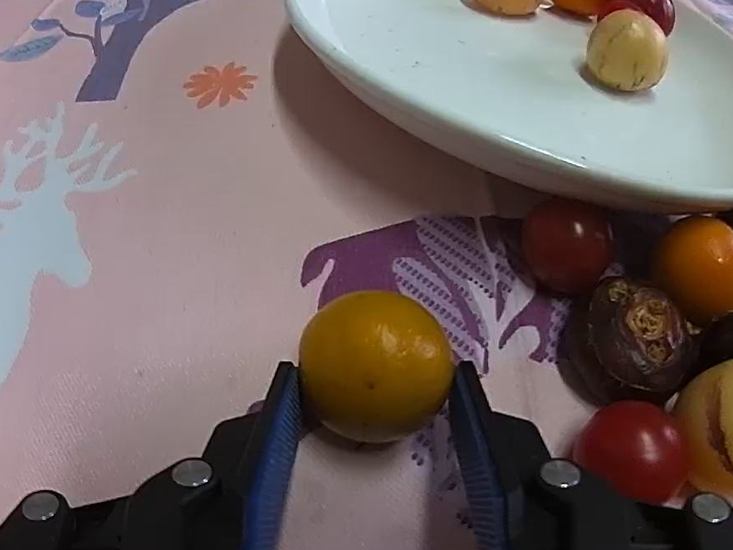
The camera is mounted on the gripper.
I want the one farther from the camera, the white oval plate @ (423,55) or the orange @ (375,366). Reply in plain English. Comparing the white oval plate @ (423,55) with the orange @ (375,366), the object at greater depth is the white oval plate.
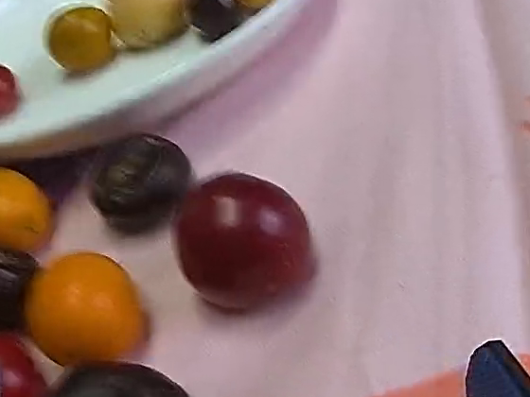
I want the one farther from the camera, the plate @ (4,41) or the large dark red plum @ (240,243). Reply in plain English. Comparing the plate @ (4,41) with the large dark red plum @ (240,243), the object at greater depth is the plate.
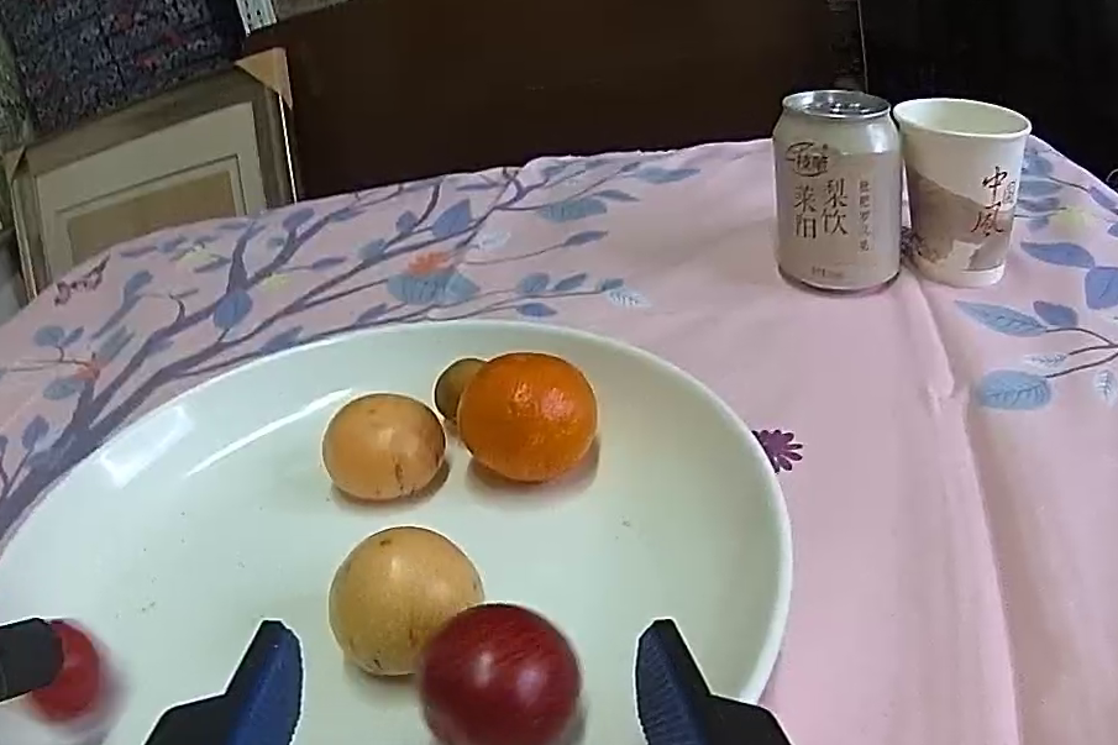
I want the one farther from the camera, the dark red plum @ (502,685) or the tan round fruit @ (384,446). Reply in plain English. Comparing the dark red plum @ (502,685) with the tan round fruit @ (384,446), the object at greater depth is the tan round fruit.
